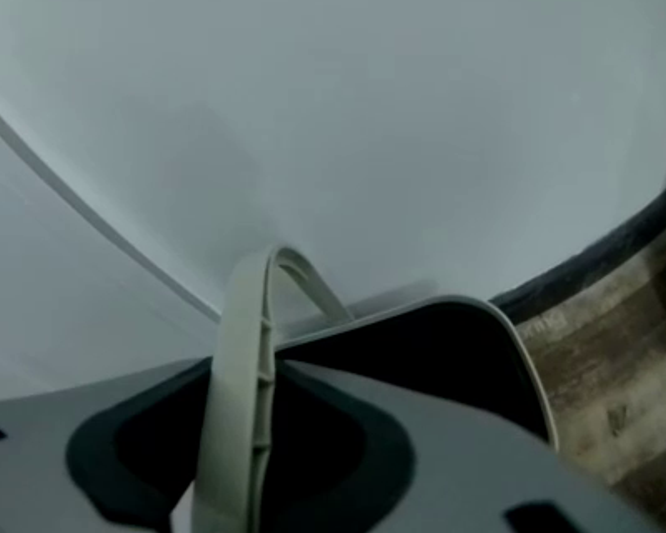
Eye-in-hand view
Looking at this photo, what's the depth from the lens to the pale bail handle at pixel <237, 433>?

The pale bail handle at pixel <237, 433> sits about 7.5 centimeters away.

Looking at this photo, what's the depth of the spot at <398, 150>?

The spot at <398, 150> sits about 13.7 centimeters away.

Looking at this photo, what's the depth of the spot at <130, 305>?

The spot at <130, 305> sits about 15.6 centimeters away.

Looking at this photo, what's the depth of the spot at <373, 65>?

The spot at <373, 65> sits about 10.4 centimeters away.

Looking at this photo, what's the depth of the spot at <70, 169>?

The spot at <70, 169> sits about 8.8 centimeters away.

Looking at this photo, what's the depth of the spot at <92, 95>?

The spot at <92, 95> sits about 7.0 centimeters away.

